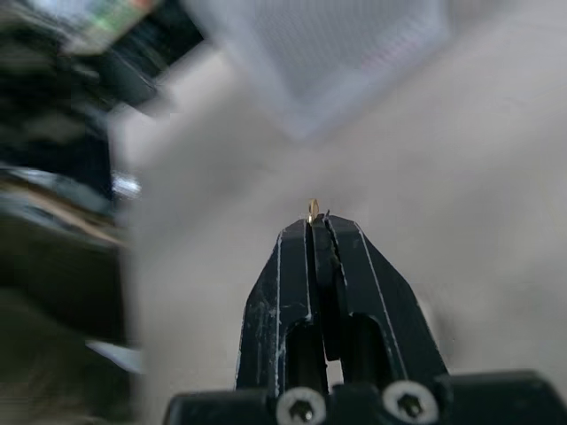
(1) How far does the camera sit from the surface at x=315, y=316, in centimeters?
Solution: 6.2 centimetres.
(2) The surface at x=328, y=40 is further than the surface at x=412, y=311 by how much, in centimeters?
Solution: 19.5 centimetres.
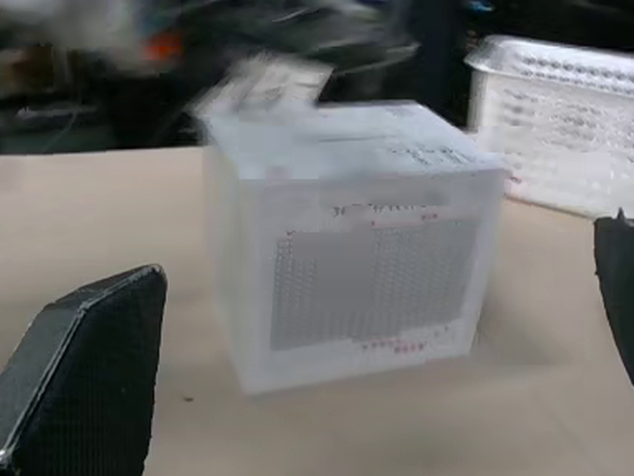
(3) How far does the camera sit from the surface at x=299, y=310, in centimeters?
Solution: 38.3 centimetres.
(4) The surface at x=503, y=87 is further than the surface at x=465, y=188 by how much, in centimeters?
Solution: 25.9 centimetres.
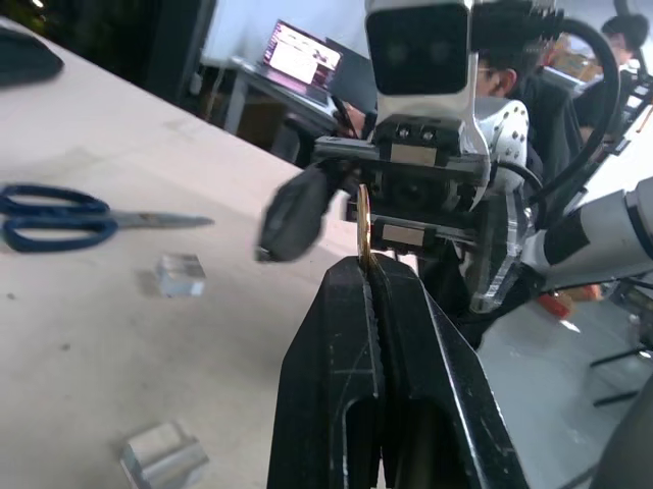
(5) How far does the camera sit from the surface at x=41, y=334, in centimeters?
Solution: 23.1 centimetres.
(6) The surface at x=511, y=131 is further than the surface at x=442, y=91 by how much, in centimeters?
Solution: 9.5 centimetres.
